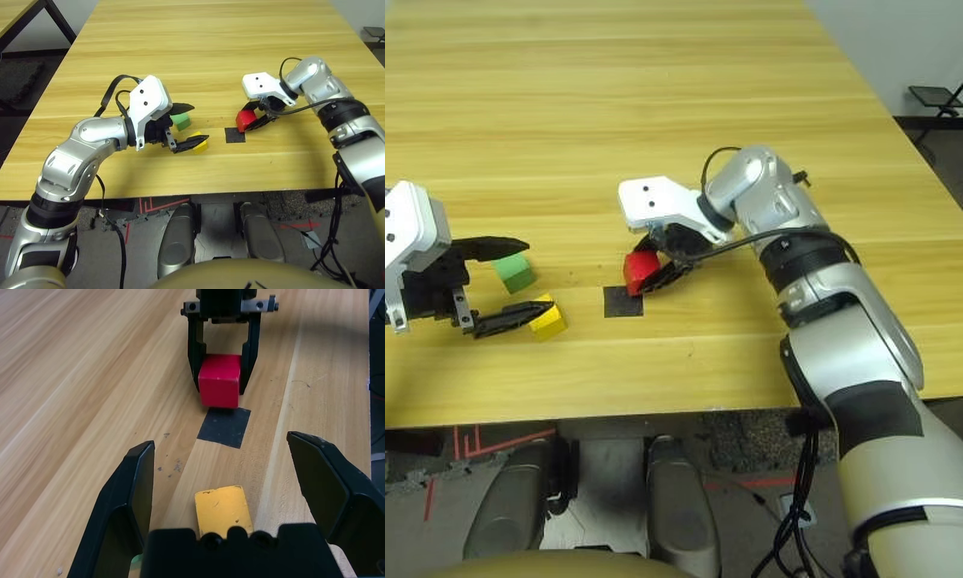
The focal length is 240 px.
Operator: Work out which of pixel (97, 336) and pixel (84, 527) is closer to the camera.
Robot: Pixel (84, 527) is nearer.
Operator: Can you tell if pixel (299, 355) is closer to the camera than the red block seen at (219, 383)?
Robot: no
Operator: Which is nearer to us in this shot, pixel (110, 382) or pixel (43, 496)?
Robot: Pixel (43, 496) is closest.
Operator: Seen from the camera, which is farther off, pixel (45, 408) or pixel (260, 422)?
Robot: That would be pixel (45, 408).
